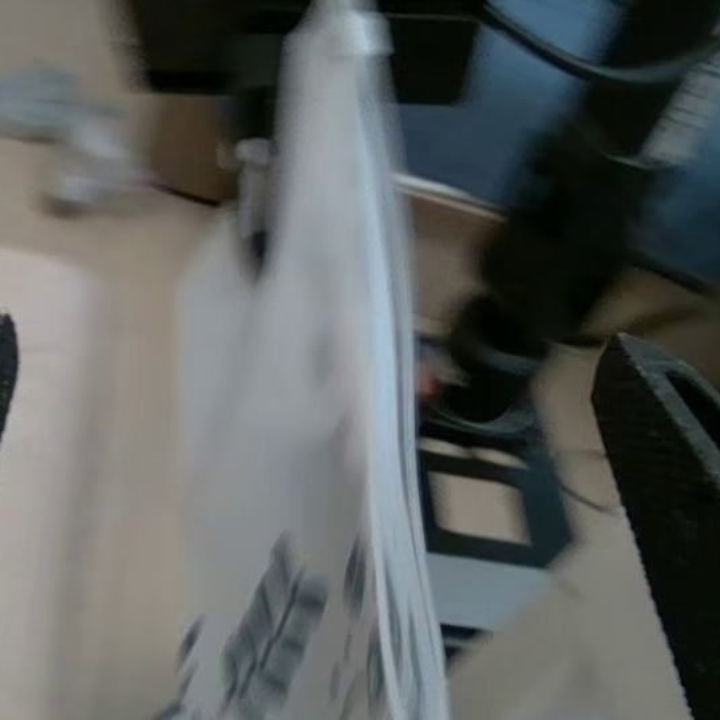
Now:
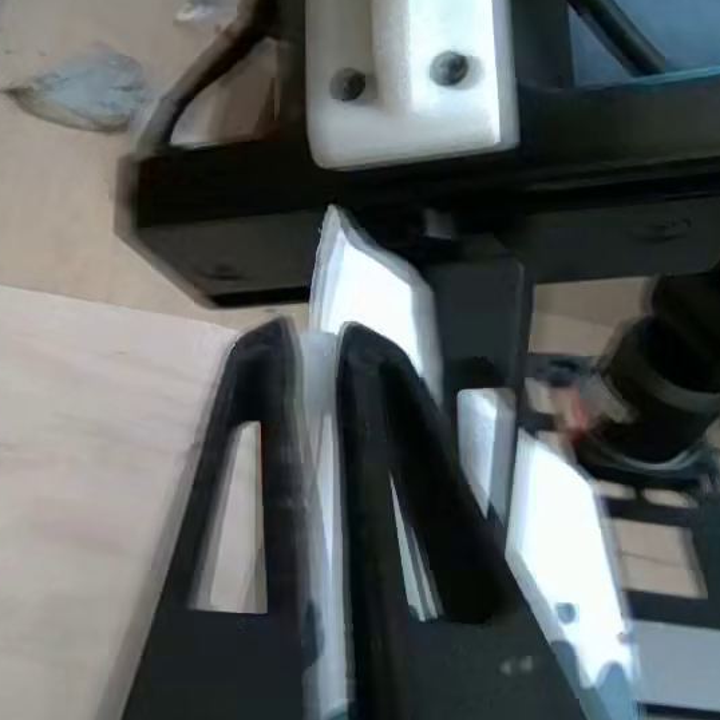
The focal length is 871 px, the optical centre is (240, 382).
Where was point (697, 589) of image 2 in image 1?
[520, 537]
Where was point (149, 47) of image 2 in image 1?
[81, 63]
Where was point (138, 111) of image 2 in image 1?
[66, 123]
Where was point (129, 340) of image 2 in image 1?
out of view
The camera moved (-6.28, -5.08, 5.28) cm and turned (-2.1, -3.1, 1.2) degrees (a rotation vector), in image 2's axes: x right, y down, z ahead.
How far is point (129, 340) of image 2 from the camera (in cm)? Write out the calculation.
In image 1: out of view, so can't triangulate
Estimated depth: about 36.4 cm
